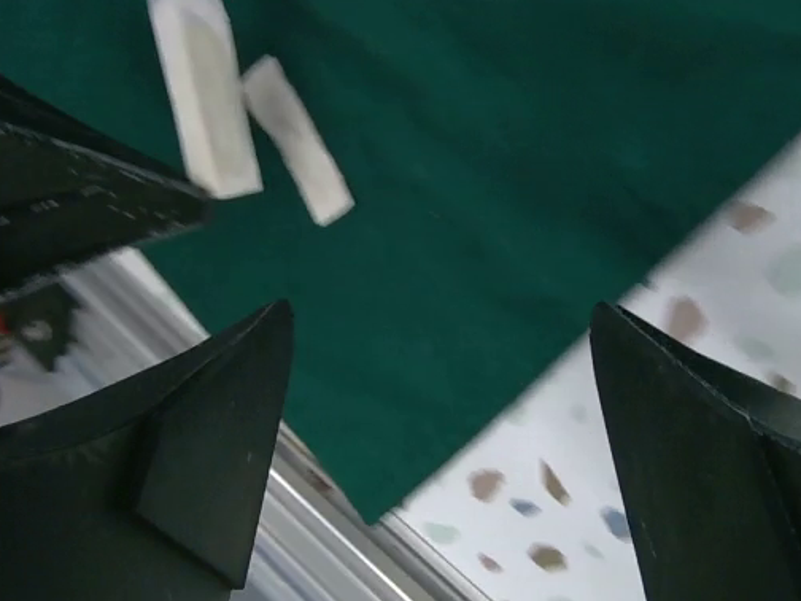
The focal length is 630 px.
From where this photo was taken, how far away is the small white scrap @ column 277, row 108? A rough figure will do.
approx. 26 cm

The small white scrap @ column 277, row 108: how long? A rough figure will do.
approx. 7 cm

